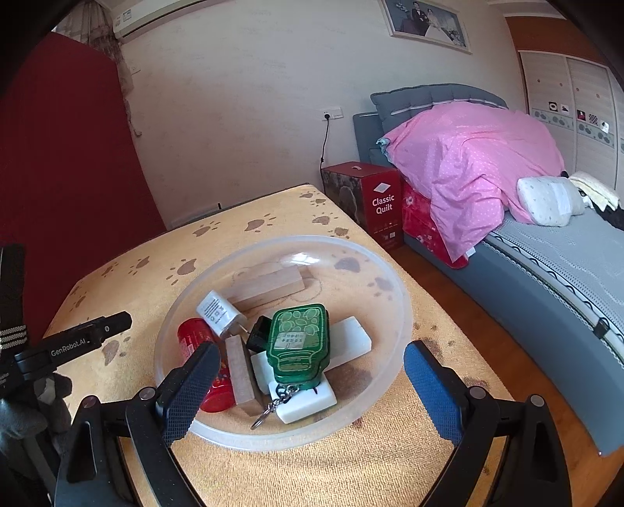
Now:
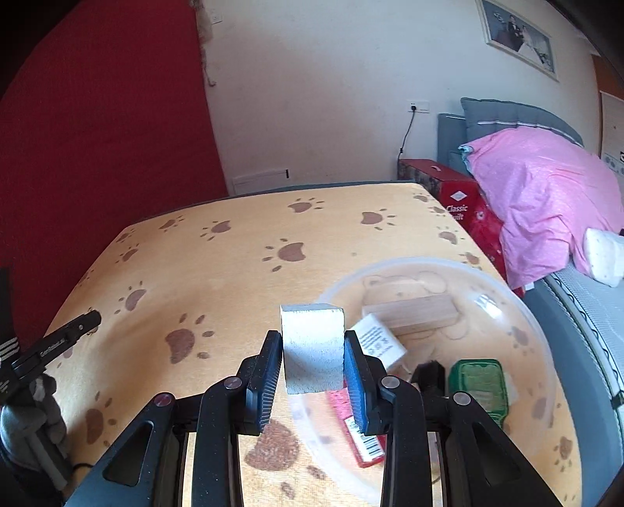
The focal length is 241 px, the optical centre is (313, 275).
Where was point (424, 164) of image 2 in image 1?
[345, 167]
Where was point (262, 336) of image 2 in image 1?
[156, 332]
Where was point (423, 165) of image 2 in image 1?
[345, 168]
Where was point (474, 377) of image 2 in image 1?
[290, 321]
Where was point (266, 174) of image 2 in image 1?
[201, 211]
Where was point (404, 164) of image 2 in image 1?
[326, 172]
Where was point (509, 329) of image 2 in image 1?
[371, 281]
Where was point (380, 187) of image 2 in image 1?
[272, 196]
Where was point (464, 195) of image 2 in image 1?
[388, 185]
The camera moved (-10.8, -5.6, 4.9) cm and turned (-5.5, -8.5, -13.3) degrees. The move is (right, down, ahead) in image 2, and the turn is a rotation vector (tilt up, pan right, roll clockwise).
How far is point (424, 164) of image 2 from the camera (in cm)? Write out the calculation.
Same point in image 1: (345, 167)
Lens distortion: too large to triangulate
Depth ≈ 129.2 cm
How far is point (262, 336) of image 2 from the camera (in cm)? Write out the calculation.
Same point in image 1: (156, 332)
Lens distortion: too large to triangulate
Depth ≈ 22.1 cm
